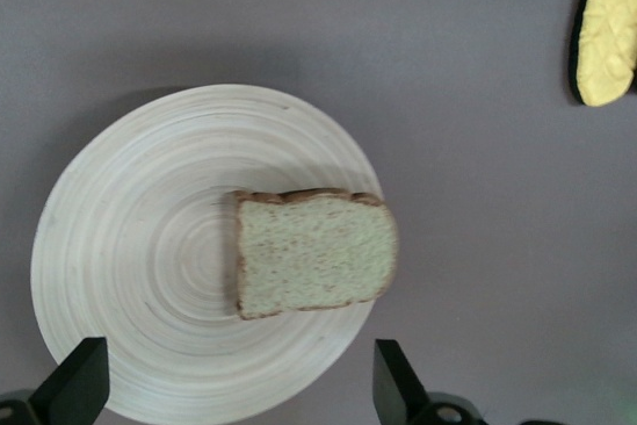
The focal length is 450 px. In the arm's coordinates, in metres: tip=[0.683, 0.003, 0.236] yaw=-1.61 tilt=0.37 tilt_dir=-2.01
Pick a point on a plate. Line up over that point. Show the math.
Plate: at (132, 260)
Where the gripper would land: (164, 215)
Error right in the picture ≈ -0.028 m
Error up in the picture ≈ -0.035 m
Picture right, in the arm's axes = (cos(yaw), sin(yaw)) = (cos(-1.61), sin(-1.61)) = (-0.039, -0.999)
Picture up, in the arm's axes = (-sin(yaw), cos(yaw)) = (0.999, -0.039)
Move = error right × picture right + error up × picture up = -0.028 × (-0.039, -0.999) + (-0.035) × (0.999, -0.039) = (-0.034, 0.029) m
Goal = tip + move = (0.683, 0.003) + (-0.034, 0.029) = (0.649, 0.032) m
Length of the move = √((-0.034)² + 0.029²) = 0.045 m
Lined up to begin with (within 0.02 m)? 0.045 ≥ 0.02, so no
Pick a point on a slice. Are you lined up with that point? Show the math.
Slice: at (318, 247)
Where the gripper would land: (164, 215)
Error right in the picture ≈ 0.128 m
Error up in the picture ≈ -0.038 m
Picture right, in the arm's axes = (cos(yaw), sin(yaw)) = (cos(-1.61), sin(-1.61)) = (-0.039, -0.999)
Picture up, in the arm's axes = (-sin(yaw), cos(yaw)) = (0.999, -0.039)
Move = error right × picture right + error up × picture up = 0.128 × (-0.039, -0.999) + (-0.038) × (0.999, -0.039) = (-0.043, -0.126) m
Goal = tip + move = (0.683, 0.003) + (-0.043, -0.126) = (0.640, -0.123) m
Length of the move = √((-0.043)² + (-0.126)²) = 0.133 m
Lined up (within 0.02 m)? 0.133 ≥ 0.02, so no
